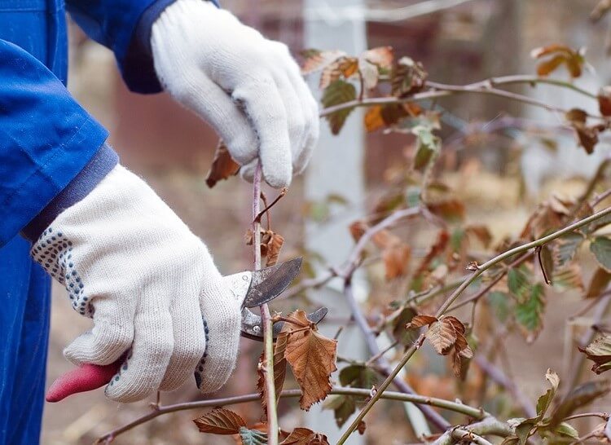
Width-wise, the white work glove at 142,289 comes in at 120 millimetres.
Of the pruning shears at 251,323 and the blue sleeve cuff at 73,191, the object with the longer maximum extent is the pruning shears.
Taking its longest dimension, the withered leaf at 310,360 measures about 60 millimetres.
